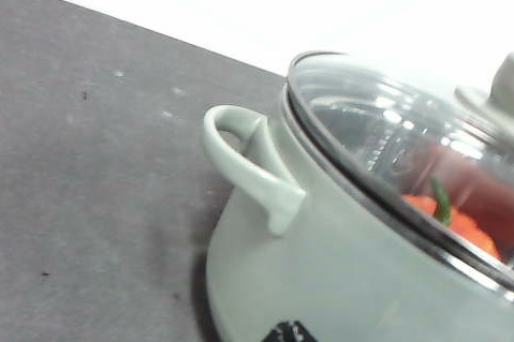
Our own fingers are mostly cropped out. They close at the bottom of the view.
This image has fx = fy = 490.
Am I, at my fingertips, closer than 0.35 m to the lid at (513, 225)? yes
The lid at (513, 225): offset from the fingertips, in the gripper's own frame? right 0.148 m, down 0.033 m, forward 0.192 m
